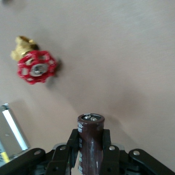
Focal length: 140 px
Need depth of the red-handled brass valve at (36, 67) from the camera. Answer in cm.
About 19 cm from the camera.
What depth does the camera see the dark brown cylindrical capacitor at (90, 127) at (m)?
0.14 m from the camera.
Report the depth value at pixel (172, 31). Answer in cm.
Looks like 14 cm.
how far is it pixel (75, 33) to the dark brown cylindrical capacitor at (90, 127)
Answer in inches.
That's roughly 5 in.
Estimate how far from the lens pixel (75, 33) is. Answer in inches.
The depth is 8 in.
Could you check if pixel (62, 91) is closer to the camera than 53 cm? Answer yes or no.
yes
